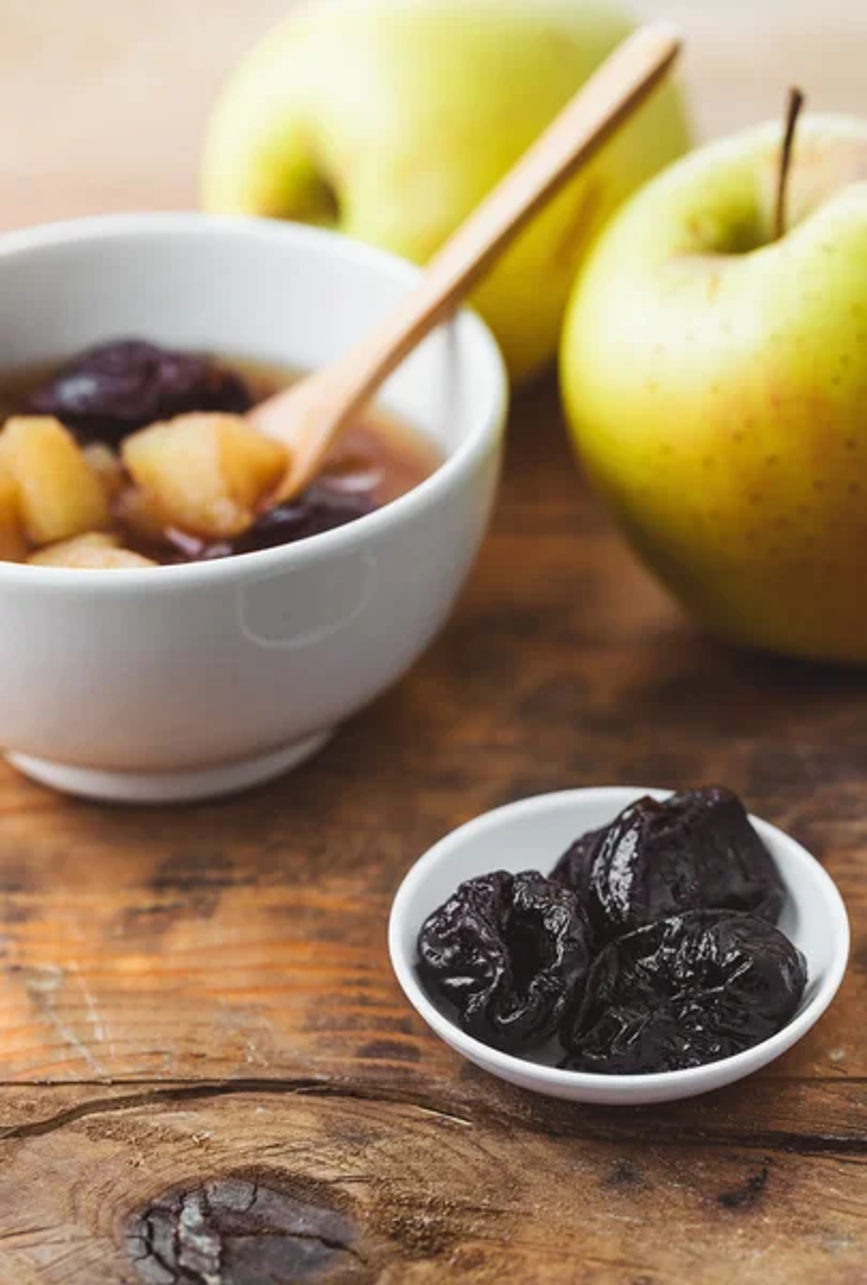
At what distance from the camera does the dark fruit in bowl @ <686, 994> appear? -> 417mm
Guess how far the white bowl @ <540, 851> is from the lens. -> 464mm
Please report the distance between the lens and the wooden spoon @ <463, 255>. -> 510mm
